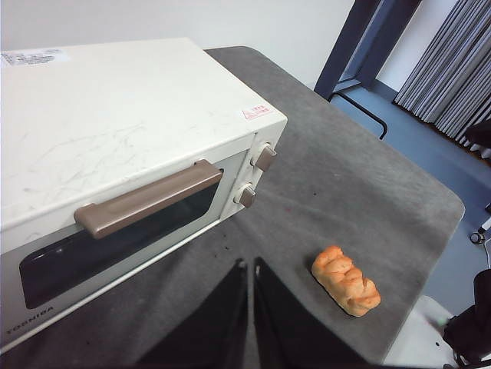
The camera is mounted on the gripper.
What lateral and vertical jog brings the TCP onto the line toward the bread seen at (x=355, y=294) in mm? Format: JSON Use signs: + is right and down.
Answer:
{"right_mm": 145, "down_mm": 244}
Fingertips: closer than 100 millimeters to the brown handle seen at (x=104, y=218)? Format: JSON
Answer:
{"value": false}
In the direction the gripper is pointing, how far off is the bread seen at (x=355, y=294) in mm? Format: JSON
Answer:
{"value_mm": 301}
